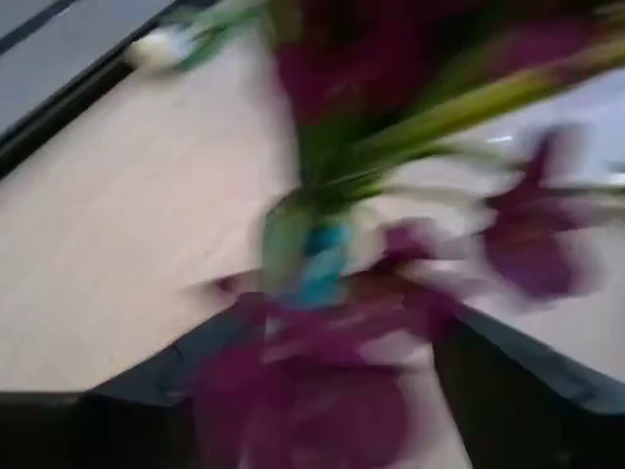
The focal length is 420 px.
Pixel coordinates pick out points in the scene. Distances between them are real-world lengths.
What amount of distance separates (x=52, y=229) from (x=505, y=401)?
0.348 meters

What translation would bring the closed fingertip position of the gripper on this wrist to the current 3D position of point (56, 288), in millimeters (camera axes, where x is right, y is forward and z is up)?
(-197, 195, -20)

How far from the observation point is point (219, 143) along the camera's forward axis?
0.379 meters

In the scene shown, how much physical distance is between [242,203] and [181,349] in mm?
290

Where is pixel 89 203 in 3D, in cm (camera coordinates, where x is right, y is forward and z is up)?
(-18.2, 33.7, 2.5)

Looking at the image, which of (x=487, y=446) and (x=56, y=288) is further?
(x=56, y=288)

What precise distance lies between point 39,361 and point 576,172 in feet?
1.591

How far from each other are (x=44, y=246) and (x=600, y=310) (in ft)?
1.470

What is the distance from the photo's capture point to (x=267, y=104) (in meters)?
0.405

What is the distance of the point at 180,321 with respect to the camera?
0.306 m

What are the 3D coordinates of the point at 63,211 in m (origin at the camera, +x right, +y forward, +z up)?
(-0.200, 0.331, 0.018)

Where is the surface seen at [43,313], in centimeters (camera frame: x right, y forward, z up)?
(-19.4, 29.6, -5.7)

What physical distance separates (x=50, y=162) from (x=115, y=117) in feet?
0.223

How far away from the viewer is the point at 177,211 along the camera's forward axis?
1.129ft

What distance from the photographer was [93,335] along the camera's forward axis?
0.964 ft

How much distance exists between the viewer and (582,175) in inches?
16.27

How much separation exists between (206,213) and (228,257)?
4.4 cm

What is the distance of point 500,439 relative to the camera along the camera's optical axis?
71 millimetres

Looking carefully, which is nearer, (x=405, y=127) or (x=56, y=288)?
(x=405, y=127)

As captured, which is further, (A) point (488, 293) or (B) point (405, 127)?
(A) point (488, 293)

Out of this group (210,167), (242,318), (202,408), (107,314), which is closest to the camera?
(202,408)

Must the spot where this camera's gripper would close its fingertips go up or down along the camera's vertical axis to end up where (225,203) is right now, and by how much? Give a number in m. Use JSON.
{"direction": "up", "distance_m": 0.046}

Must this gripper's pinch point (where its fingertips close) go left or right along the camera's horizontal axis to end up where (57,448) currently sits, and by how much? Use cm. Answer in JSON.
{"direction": "left", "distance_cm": 2.9}

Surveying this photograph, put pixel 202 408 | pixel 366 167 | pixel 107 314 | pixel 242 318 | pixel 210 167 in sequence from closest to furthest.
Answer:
pixel 202 408 < pixel 242 318 < pixel 366 167 < pixel 107 314 < pixel 210 167

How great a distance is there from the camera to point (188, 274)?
1.058 ft

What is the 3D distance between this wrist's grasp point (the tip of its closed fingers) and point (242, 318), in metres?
0.031

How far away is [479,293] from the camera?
343 millimetres
